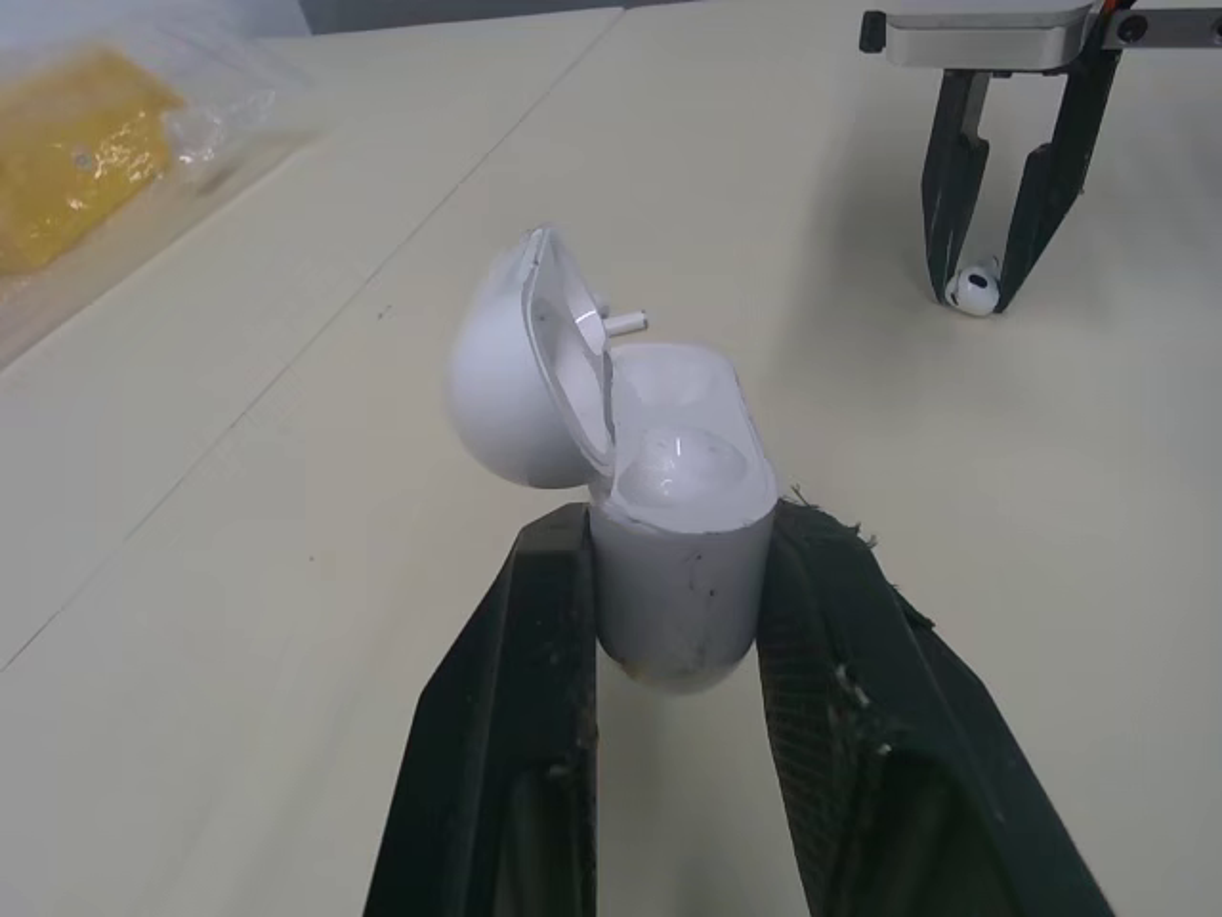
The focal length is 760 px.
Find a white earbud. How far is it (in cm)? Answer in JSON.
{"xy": [974, 291], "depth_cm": 24.0}
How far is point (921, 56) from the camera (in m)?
0.187
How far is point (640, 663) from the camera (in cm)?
8.6
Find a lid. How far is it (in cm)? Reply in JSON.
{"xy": [527, 386], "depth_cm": 7.7}
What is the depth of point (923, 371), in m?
0.231
